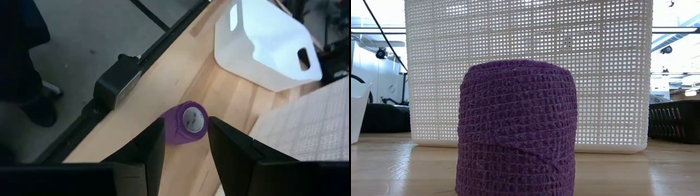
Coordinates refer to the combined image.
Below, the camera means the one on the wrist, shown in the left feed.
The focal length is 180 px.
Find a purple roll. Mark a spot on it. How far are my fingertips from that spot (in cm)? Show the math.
Where the fingertips would meet: pixel (191, 127), depth ≈ 10.9 cm
Purple roll: pixel (185, 122), depth ≈ 19.4 cm
Forward = object depth − fingertip depth = 19.4 − 10.9 = 8.5 cm
Right of the fingertips ≈ 0.2 cm
Down from the fingertips ≈ 0.9 cm
Total distance = √(forward² + right² + down²) = √(8.5² + 0.2² + 0.9²) = 8.5 cm
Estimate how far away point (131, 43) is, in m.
1.209
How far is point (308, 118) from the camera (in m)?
0.197
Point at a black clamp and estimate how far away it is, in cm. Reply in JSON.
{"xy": [117, 82], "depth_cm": 17.3}
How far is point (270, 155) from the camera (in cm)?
6.3
